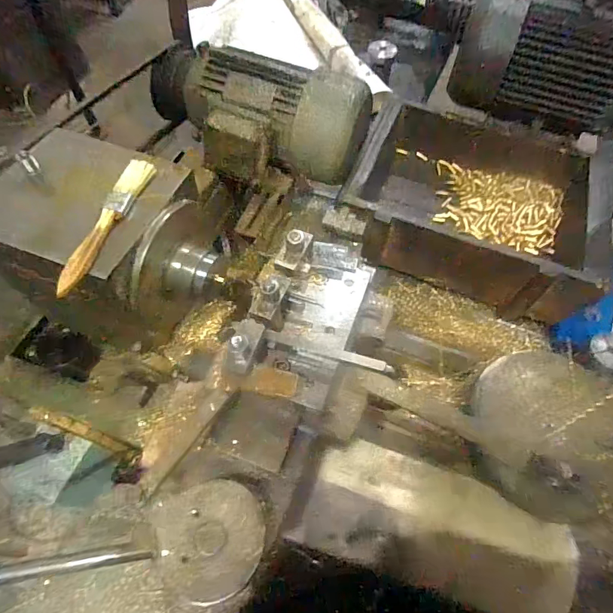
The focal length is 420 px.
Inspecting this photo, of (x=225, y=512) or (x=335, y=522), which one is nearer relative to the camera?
(x=225, y=512)

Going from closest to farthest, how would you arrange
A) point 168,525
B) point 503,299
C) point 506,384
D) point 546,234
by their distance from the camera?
1. point 168,525
2. point 506,384
3. point 503,299
4. point 546,234

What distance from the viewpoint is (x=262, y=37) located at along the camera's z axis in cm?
94.8

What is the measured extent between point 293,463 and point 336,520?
5.55 inches

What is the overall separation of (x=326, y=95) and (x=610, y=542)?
0.72 meters

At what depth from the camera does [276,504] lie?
1.431 ft

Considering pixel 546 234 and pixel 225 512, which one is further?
pixel 546 234

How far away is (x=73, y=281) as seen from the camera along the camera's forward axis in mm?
373

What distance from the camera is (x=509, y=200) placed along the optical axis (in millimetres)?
755

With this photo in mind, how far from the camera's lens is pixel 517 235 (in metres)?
0.72

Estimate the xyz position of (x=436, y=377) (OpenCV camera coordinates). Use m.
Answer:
(0.166, 0.089, 0.527)

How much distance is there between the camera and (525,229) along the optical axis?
730 millimetres

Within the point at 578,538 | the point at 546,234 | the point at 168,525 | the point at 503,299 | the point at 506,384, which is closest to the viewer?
the point at 168,525

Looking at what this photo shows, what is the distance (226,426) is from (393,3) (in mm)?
1086

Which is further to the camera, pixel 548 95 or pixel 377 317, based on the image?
pixel 548 95

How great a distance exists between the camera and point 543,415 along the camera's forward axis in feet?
1.55

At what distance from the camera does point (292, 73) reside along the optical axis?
63.3 centimetres

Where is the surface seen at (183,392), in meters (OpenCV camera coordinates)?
(-0.177, 0.125, 0.628)

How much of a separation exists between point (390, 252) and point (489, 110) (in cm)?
37.7

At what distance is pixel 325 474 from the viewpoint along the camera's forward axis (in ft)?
1.79

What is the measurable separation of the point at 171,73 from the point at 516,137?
620 mm

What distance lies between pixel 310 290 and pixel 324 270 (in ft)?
0.11

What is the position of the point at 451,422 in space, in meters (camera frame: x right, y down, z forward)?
(0.164, 0.130, 0.468)
